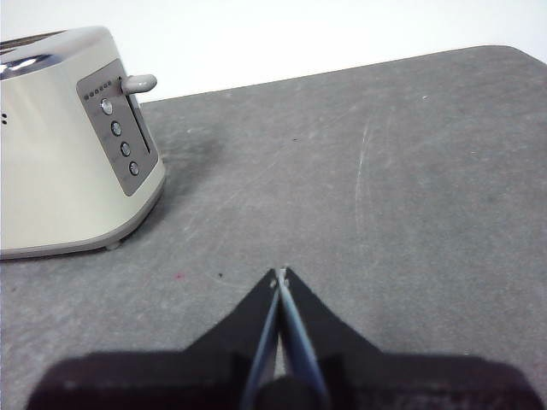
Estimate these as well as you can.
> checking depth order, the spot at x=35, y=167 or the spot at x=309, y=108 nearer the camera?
spot at x=35, y=167
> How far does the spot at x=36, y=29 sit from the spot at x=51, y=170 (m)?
0.563
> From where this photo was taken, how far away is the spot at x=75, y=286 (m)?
0.338
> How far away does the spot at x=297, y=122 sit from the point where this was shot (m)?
0.558
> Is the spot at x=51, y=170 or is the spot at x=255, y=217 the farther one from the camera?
spot at x=255, y=217
